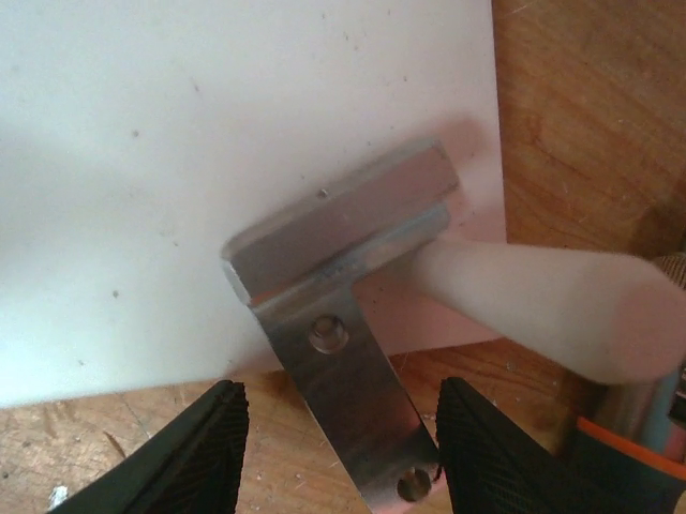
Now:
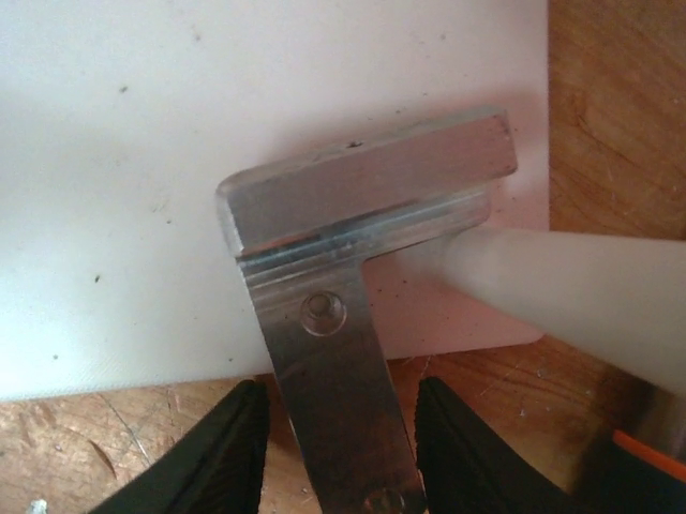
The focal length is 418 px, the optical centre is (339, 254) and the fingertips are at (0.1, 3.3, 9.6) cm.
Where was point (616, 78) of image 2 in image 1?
[566, 102]
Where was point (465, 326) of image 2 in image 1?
[438, 326]
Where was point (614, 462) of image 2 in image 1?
[578, 445]
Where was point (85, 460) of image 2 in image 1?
[101, 450]
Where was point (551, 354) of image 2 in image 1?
[516, 350]
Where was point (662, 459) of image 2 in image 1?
[620, 441]
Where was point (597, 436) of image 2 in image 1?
[564, 422]
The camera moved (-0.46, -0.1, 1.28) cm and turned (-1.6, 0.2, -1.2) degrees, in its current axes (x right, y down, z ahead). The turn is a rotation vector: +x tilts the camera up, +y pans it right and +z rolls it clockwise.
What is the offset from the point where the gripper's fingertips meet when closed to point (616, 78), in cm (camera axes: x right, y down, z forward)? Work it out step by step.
Match in image 1: (566, 102)
Lens distortion: small
Without the rotation = (566, 102) rotated by (1.6, -0.2, 1.2) degrees = (570, 94)
Parallax in x = 570 - 616 = -46 px
Pixels from centre = 570 - 339 = 231 px
Depth = (focal length × move right - pixels from centre × move ahead) / parallax = (418 × (-0.46) - 231 × 1.28) / (-46) = (-192.28 - 295.68) / (-46) = -487.96 / (-46) = 10.6 cm
Right of the camera = (x - centre x) × depth / focal length = (616 - 339) × 10.6 / 418 = 7.0 cm
Down from the camera = (y - centre y) × depth / focal length = (78 - 254) × 10.6 / 418 = -4.5 cm
Offset = (right, down, depth) - fingertips = (7.0, -4.5, 10.6) - (0.1, 3.3, 9.6) = (6.9, -7.8, 1.0) cm
Is that point where the fingertips would close? no
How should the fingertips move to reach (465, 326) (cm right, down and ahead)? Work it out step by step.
Match in image 1: (438, 326)
Lens distortion: small
Without the rotation = (438, 326) rotated by (1.6, -0.2, 1.2) degrees = (435, 316)
Parallax in x = 435 - 465 = -30 px
Pixels from centre = 435 - 339 = 96 px
Depth = (focal length × move right - pixels from centre × move ahead) / parallax = (418 × (-0.46) - 96 × 1.28) / (-30) = (-192.28 - 122.88) / (-30) = -315.16 / (-30) = 10.5 cm
Right of the camera = (x - centre x) × depth / focal length = (465 - 339) × 10.5 / 418 = 3.2 cm
Down from the camera = (y - centre y) × depth / focal length = (326 - 254) × 10.5 / 418 = 1.8 cm
Offset = (right, down, depth) - fingertips = (3.2, 1.8, 10.5) - (0.1, 3.3, 9.6) = (3.1, -1.5, 0.9) cm
Is that point where the fingertips would close? no
